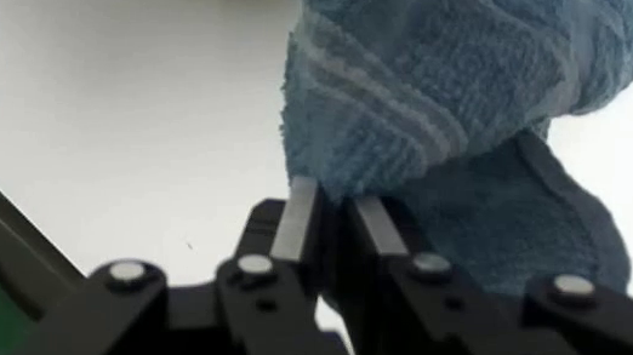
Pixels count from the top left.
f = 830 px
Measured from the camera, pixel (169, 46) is 60cm away.
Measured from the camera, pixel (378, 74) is 17cm away.
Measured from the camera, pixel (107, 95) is 64cm away.
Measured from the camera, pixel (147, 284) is 12cm away.
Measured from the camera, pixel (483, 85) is 18cm away.
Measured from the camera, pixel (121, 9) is 59cm away.
